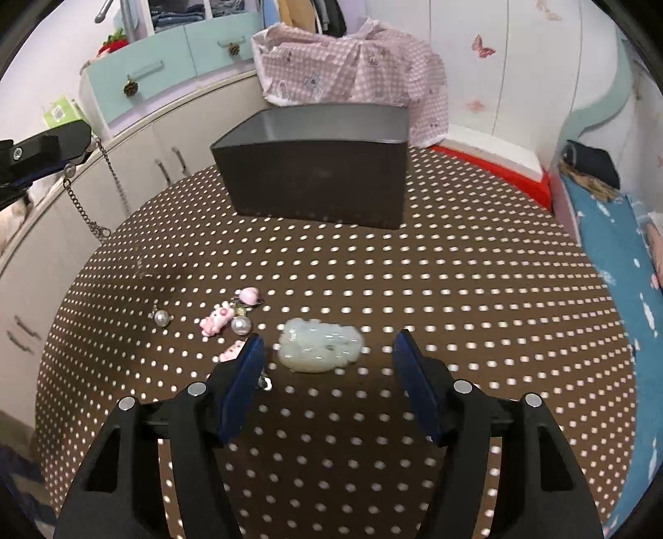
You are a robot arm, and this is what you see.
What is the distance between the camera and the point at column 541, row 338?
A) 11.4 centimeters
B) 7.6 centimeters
A
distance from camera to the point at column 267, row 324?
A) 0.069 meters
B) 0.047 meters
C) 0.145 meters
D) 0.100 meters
C
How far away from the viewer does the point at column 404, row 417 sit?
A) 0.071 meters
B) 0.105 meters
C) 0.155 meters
B
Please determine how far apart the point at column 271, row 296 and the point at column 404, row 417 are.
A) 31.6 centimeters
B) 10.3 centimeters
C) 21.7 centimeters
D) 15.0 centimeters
B
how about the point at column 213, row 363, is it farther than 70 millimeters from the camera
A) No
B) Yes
B
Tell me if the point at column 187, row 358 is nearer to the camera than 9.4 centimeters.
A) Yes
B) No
B
